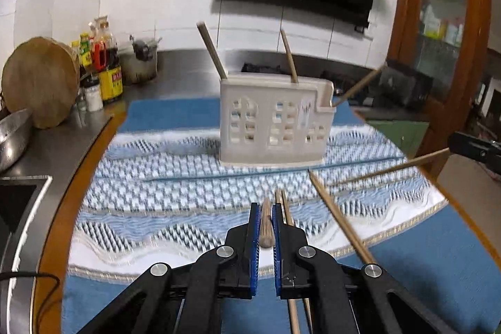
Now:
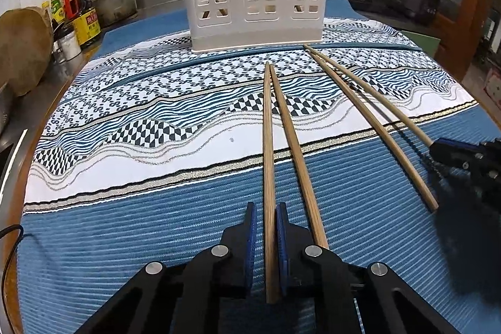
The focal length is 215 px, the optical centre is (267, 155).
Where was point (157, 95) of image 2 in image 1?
[196, 204]
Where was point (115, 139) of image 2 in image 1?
[165, 236]
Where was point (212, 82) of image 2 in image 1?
[240, 201]
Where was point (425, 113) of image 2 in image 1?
[394, 226]
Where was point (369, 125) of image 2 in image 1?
[348, 243]
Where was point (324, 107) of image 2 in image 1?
[319, 230]
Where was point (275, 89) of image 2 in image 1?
[286, 213]
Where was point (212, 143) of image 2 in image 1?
hidden
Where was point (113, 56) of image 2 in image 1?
[144, 139]
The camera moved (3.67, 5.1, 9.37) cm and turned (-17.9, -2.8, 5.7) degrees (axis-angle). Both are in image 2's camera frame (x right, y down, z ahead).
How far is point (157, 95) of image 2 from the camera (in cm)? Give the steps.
Same point in image 1: (196, 204)
Lens distortion: too large to triangulate
Estimated depth ≈ 20.2 cm
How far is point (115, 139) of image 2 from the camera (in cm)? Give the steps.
Same point in image 1: (165, 236)
Lens distortion: too large to triangulate
Estimated depth ≈ 16.6 cm
